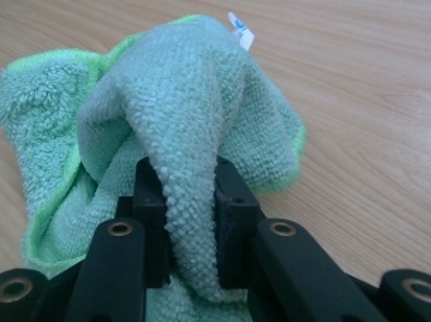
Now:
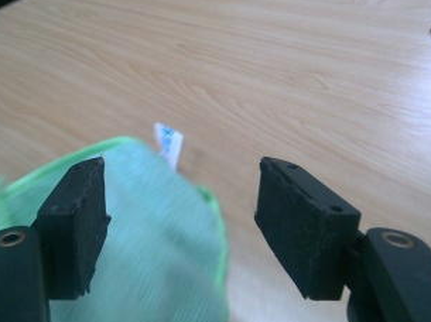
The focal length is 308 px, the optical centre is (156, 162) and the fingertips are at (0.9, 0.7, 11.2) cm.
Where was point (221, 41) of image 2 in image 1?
[274, 36]
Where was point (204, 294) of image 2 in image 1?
out of view
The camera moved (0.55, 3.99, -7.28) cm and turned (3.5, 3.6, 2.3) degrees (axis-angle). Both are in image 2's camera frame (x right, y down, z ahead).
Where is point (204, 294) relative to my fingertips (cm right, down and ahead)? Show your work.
Same point in image 1: out of view, so can't triangulate
Depth ≈ 14.7 cm
Right of the camera = (x - centre x) · depth / focal length = (204 - 156) · 14.7 / 308 = 2.3 cm
Down from the camera = (y - centre y) · depth / focal length = (294 - 162) · 14.7 / 308 = 6.3 cm
From the fingertips = (right, down, depth) - fingertips = (2.3, 6.3, 14.7) - (0.9, 0.7, 11.2) = (1.4, 5.6, 3.5) cm
Between the fingers? no
